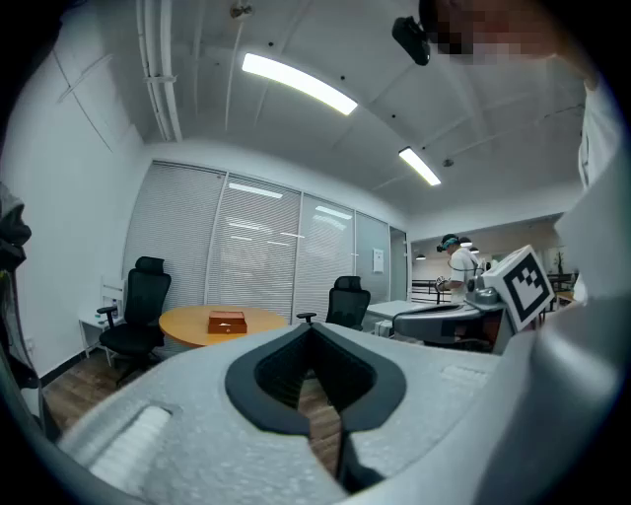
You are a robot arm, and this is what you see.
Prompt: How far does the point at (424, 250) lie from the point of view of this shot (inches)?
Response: 155.6

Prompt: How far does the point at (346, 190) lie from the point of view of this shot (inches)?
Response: 109.4

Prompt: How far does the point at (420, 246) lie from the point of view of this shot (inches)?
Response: 157.8

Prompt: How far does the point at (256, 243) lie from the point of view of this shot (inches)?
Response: 72.9

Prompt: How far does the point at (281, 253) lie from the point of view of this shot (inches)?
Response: 78.9

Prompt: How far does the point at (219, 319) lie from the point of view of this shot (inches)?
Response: 34.3

